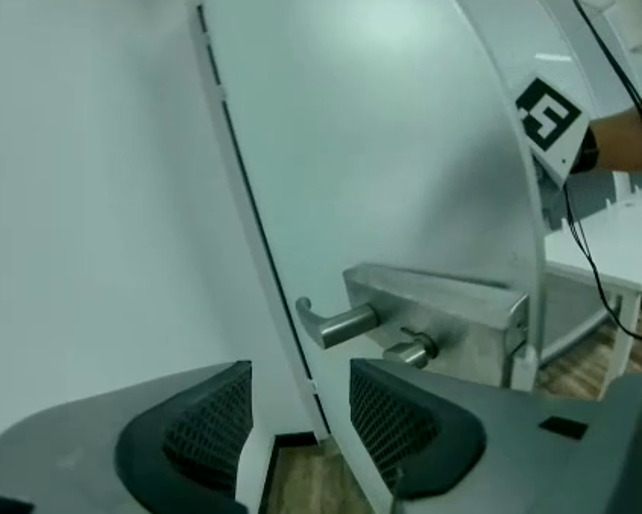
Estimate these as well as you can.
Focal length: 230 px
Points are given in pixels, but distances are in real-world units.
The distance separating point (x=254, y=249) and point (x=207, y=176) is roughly 36.5 cm.
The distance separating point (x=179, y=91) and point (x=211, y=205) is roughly 56.1 cm.
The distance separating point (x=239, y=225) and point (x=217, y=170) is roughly 24.8 cm.
